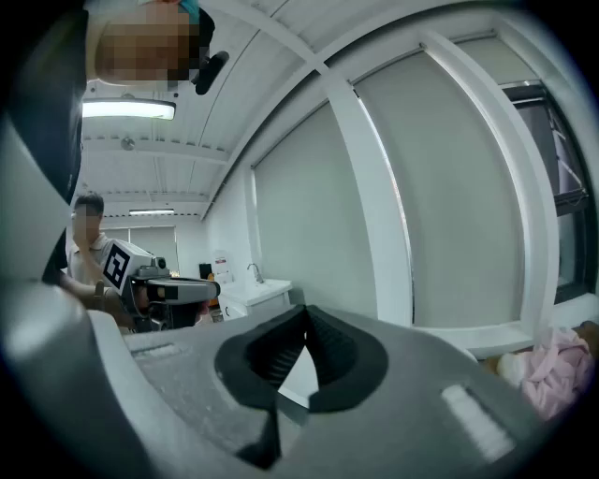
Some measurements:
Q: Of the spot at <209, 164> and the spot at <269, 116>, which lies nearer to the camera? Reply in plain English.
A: The nearer one is the spot at <269, 116>.
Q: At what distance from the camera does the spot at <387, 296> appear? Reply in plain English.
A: 0.76 m.
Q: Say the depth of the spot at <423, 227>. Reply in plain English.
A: I'd say 0.74 m.
